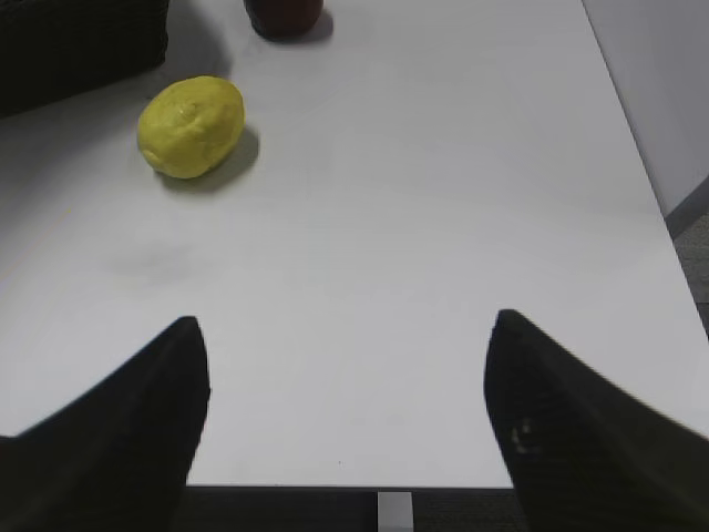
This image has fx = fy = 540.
the surface at [242, 420] depth: 34.0 centimeters
depth reading for the surface at [161, 262]: 41.2 centimeters
estimated 3D distance, the surface at [583, 236] to the surface at [154, 131]: 34.5 centimeters
